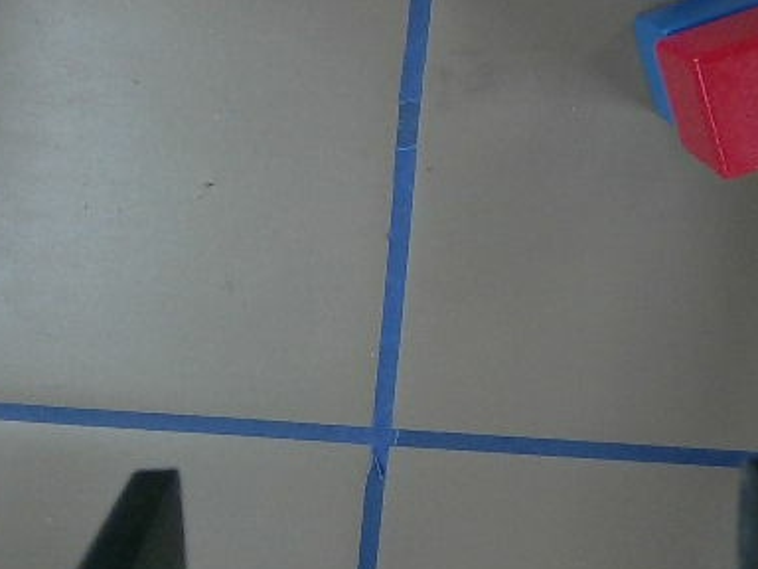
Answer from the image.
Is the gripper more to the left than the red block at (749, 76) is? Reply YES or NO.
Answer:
YES.
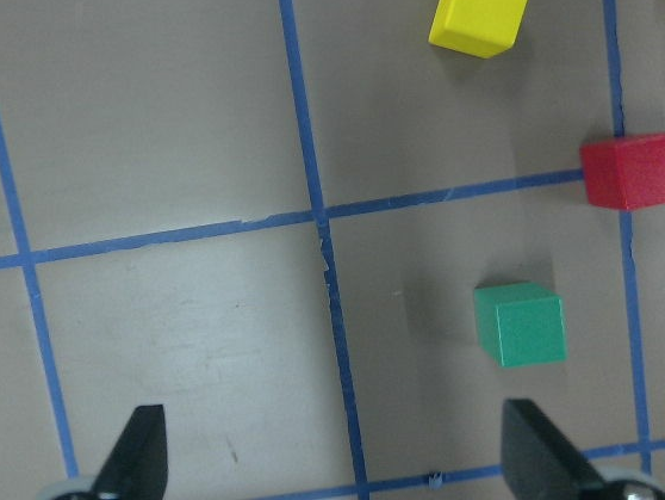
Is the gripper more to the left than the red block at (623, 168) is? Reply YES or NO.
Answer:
YES.
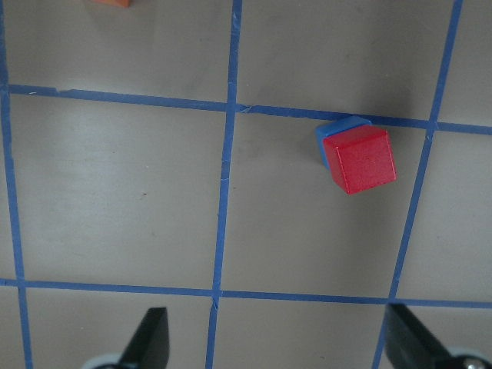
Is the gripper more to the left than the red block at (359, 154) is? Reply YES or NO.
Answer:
YES.
